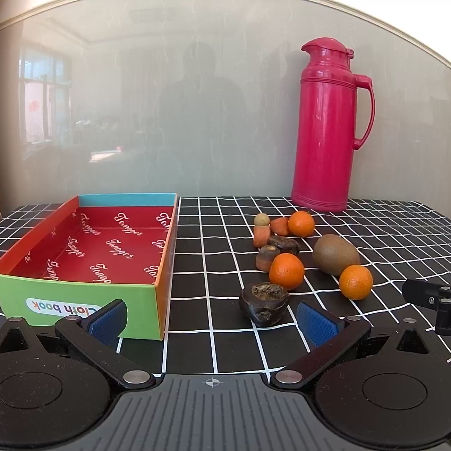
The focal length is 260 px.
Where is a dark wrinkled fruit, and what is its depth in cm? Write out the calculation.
Pixel: (264, 304)
Edges: (247, 285), (281, 317)
Span in the image = √((281 - 247)² + (317 - 285)²) = 47 px
Actual span ≈ 4.3 cm
Depth = focal length × actual span / span in the image = 260 × 4.3 / 47 = 23.8 cm
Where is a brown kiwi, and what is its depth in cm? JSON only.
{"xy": [335, 254], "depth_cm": 28.0}
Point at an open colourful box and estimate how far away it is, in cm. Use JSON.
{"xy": [74, 298], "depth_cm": 17.8}
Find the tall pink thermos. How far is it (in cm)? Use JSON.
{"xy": [327, 128], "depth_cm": 45.8}
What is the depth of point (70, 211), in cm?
35.7
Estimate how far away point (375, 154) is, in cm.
59.8
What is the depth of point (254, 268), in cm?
31.6
